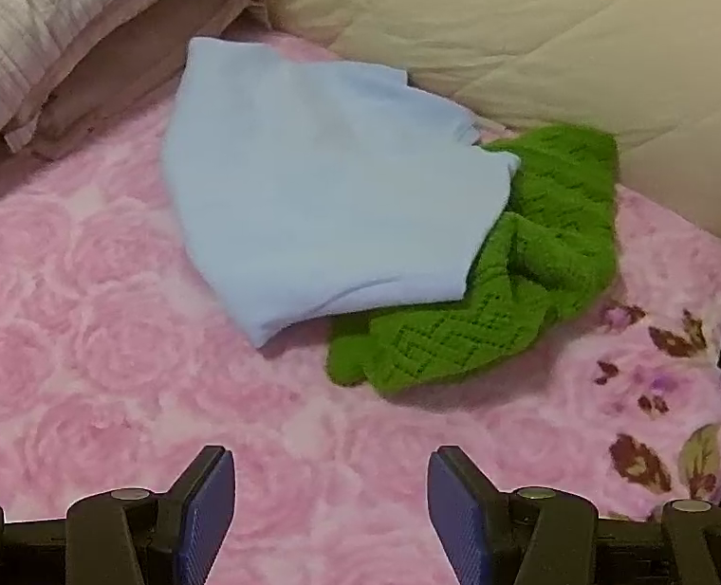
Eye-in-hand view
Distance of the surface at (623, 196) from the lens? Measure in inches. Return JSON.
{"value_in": 31}
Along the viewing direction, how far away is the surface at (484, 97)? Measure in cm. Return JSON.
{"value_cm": 86}
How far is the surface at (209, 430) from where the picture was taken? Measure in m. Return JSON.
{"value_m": 0.60}
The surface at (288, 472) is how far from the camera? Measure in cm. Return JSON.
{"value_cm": 57}
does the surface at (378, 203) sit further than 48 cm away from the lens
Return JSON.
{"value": true}
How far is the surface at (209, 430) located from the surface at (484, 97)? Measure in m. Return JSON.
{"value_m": 0.55}
